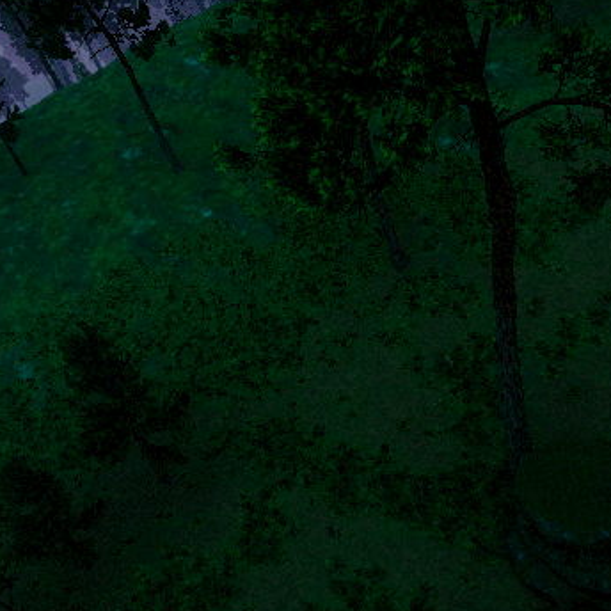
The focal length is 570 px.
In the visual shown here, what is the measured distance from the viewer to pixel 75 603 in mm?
21448

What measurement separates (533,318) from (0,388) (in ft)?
97.2

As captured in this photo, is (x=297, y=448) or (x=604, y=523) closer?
(x=604, y=523)

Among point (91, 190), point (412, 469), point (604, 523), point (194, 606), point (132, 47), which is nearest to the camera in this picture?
point (604, 523)

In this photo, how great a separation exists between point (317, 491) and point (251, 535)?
3.17 m

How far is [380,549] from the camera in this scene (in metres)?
20.9

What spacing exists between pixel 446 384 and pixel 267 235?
16.6m

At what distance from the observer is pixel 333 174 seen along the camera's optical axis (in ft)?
33.2

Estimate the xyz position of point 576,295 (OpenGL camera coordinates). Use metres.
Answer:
(11.86, 0.49, -26.88)

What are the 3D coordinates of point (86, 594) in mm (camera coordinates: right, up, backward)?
(-8645, -11287, -21731)

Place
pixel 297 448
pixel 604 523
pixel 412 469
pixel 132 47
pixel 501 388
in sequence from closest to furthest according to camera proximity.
1. pixel 604 523
2. pixel 501 388
3. pixel 412 469
4. pixel 297 448
5. pixel 132 47

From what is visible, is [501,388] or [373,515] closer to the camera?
[501,388]

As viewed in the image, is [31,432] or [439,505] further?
[31,432]

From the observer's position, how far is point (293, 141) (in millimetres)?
9456

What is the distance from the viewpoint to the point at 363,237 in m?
34.8

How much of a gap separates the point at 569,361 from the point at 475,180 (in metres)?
14.3

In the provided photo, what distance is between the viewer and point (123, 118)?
50.5 m

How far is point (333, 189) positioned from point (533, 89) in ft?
116

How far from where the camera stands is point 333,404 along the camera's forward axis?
26942mm

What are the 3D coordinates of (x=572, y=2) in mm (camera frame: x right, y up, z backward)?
(20245, 23345, -45725)

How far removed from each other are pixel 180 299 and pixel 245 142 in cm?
1612

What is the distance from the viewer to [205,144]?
46.0 meters

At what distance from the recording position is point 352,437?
25161 mm
